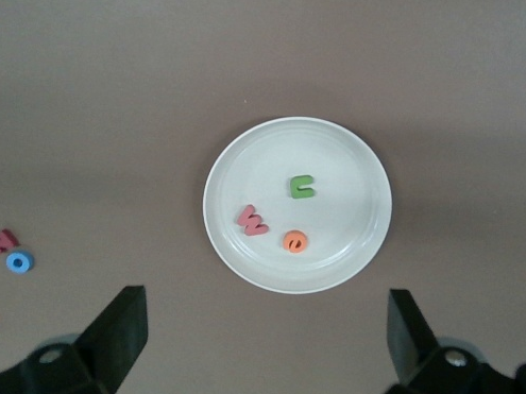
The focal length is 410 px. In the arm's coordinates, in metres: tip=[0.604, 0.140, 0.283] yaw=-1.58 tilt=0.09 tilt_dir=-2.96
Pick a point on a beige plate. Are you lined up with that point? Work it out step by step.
Beige plate: at (354, 168)
Going straight down, the gripper lands at: (280, 151)
Offset right in the picture ≈ 0.078 m
Offset up in the picture ≈ -0.019 m
Picture right, in the arm's axes = (cos(yaw), sin(yaw)) = (cos(-1.58), sin(-1.58)) = (-0.009, -1.000)
Picture up, in the arm's axes = (-sin(yaw), cos(yaw)) = (1.000, -0.009)
Move = offset right × picture right + offset up × picture up = 0.078 × (-0.009, -1.000) + (-0.019) × (1.000, -0.009) = (-0.020, -0.078) m
New position = tip + move = (0.604, 0.140) + (-0.020, -0.078) = (0.584, 0.062) m
Length of the move = √((-0.020)² + (-0.078)²) = 0.081 m
Lined up (within 0.02 m)? 0.081 ≥ 0.02, so no
